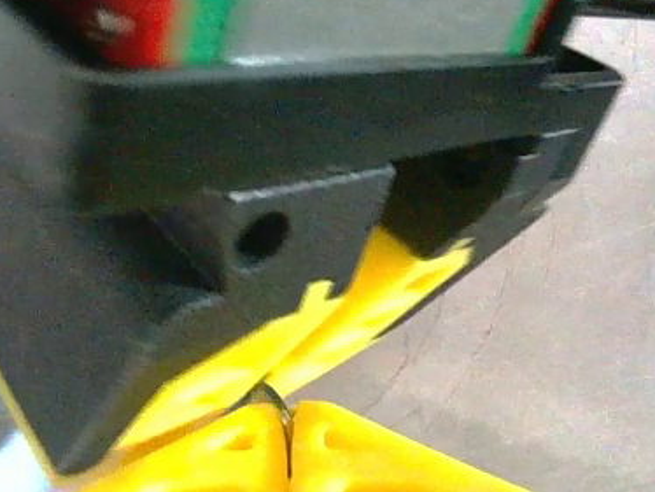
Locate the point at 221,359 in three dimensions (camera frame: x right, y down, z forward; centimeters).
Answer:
(-1.0, 1.0, 6.3)

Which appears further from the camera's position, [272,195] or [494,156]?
[494,156]

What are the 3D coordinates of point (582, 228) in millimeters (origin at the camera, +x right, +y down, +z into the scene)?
(74, -5, 206)

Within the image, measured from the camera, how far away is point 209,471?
0.075m

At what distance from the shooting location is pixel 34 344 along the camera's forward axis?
68mm

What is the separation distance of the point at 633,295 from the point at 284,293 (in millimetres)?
156

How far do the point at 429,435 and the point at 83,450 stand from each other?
12.4 cm

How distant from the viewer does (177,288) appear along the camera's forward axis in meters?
0.054

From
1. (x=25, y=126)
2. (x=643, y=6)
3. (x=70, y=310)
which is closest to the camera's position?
(x=25, y=126)

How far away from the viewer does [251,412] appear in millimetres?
88

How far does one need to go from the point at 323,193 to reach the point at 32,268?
0.104ft

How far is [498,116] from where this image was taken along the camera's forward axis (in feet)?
0.201

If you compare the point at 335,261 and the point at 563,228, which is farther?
the point at 563,228

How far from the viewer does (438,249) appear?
84 mm

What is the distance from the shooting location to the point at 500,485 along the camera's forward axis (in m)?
0.073

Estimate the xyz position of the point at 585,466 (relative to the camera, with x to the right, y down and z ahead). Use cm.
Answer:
(6.0, 5.1, 16.8)

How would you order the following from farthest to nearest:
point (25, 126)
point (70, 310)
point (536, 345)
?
point (536, 345) > point (70, 310) > point (25, 126)

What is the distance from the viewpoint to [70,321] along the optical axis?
60mm

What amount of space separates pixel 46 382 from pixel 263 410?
0.030 metres

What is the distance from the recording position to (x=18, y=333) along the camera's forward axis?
0.235 ft

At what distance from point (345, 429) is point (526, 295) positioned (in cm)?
12.3

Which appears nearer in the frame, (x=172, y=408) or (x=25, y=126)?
(x=25, y=126)
